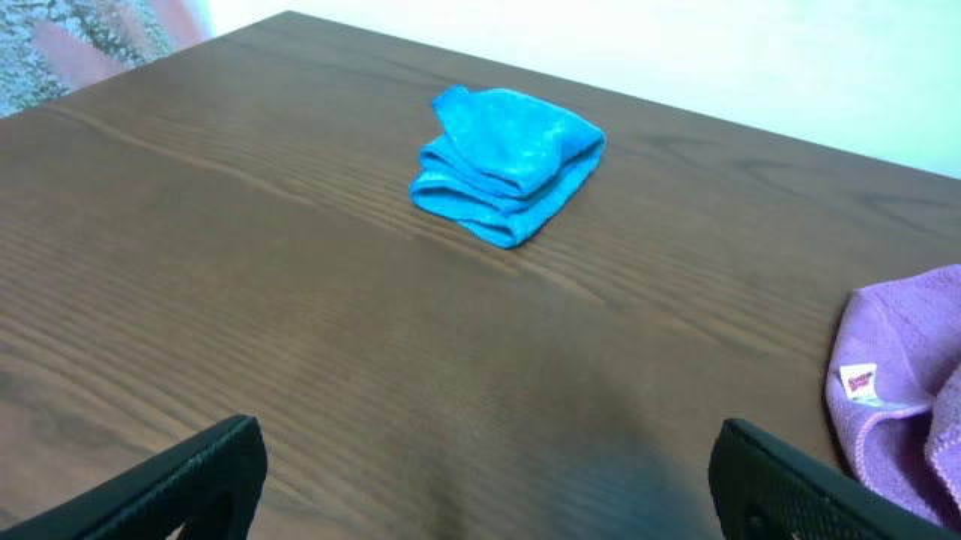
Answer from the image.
Would the gripper have to move left or right to meet the lilac cloth near column 898, row 332? Answer in JSON.
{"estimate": "right"}

Relative to where the hand is now, is the tag near column 859, row 374 left or right? Answer in JSON.
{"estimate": "right"}

If the hand keeps moving straight where it points, how far until the fingertips are level with the tag near column 859, row 374? (Unit: inches) Answer in JSON.
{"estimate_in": 6.3}

